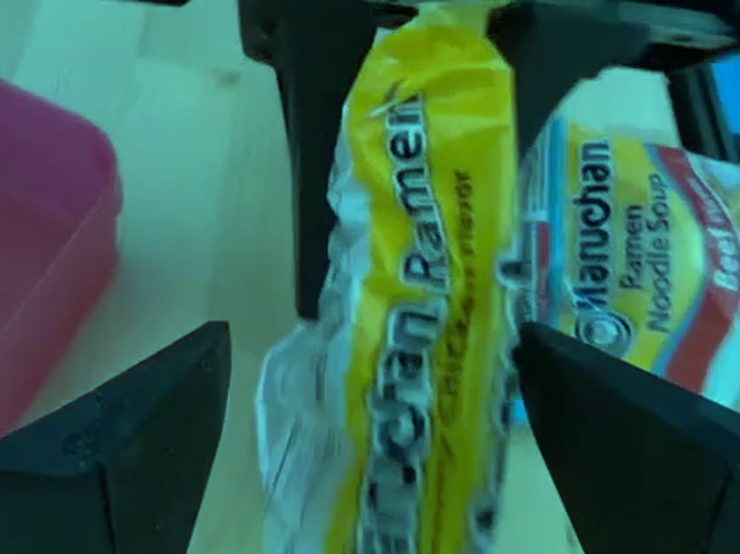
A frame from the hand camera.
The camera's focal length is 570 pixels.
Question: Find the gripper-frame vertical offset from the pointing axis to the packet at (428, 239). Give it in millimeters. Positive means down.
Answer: -24

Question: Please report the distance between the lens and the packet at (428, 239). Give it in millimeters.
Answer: 95

